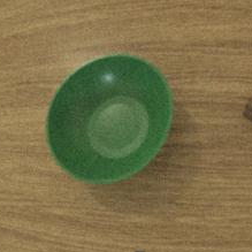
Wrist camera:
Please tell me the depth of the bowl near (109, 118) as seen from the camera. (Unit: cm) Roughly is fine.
28cm.
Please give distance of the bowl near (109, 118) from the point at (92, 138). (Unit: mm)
That's roughly 27mm.
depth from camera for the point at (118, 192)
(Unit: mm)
Maybe 260mm.
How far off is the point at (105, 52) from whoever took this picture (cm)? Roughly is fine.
Around 32cm.
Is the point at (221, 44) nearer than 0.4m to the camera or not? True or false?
True
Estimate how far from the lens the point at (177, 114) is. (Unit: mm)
Estimated at 267mm.
